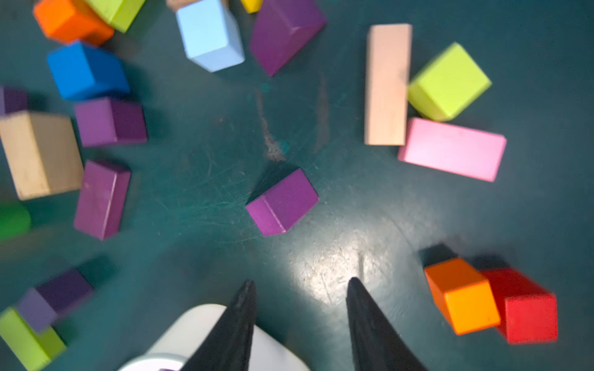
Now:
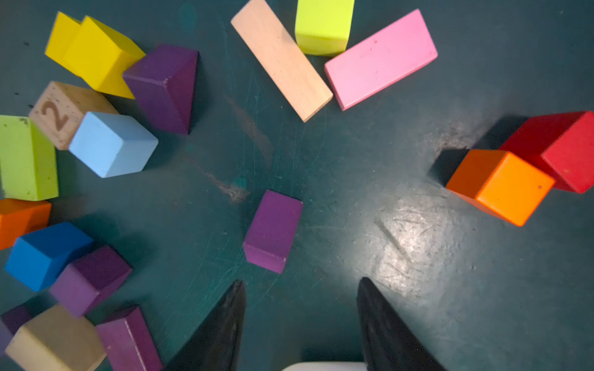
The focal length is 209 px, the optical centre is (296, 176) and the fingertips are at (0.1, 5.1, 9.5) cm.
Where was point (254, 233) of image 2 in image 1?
[274, 194]
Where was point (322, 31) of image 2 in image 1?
[436, 97]
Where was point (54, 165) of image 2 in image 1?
[139, 6]
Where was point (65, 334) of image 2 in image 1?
[55, 147]
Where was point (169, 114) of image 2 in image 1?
[272, 52]
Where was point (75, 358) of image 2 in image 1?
[53, 172]
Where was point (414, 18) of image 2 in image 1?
[498, 141]
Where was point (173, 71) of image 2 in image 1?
[304, 24]
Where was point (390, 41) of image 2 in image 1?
[471, 142]
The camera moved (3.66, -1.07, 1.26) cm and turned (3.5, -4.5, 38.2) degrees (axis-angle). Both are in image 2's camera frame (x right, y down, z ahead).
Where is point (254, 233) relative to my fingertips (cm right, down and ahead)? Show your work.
In image 1: (274, 194)
Lens distortion: small
Corrected for the turn = (274, 194) rotated by (-3.5, 4.5, -38.2) degrees = (309, 211)
Disparity in x = 309 − 254 = 55 px
Pixels from centre = 309 − 296 = 13 px
Depth = (focal length × move right − pixels from centre × move ahead) ÷ disparity = (209 × 3.66 − 13 × 1.26) ÷ 55 = (764.94 − 16.38) ÷ 55 = 748.56 ÷ 55 = 13.6 cm
Right of the camera ≈ -2.7 cm
Down from the camera ≈ 3.5 cm
Offset = (right, down, depth) − fingertips = (-2.7, 3.5, 13.6) − (0.1, 5.1, 9.5) = (-2.8, -1.6, 4.1) cm
Would closing now pinch that exact spot? no
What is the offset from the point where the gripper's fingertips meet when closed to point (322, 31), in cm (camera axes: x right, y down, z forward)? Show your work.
In image 1: (436, 97)
Lens distortion: small, but non-square pixels can throw off triangulation
Depth ≈ 11.4 cm
Right of the camera ≈ 1.4 cm
Down from the camera ≈ -7.4 cm
Offset = (right, down, depth) − fingertips = (1.4, -7.4, 11.4) − (0.1, 5.1, 9.5) = (1.3, -12.5, 1.9) cm
Would closing now pinch that exact spot? no
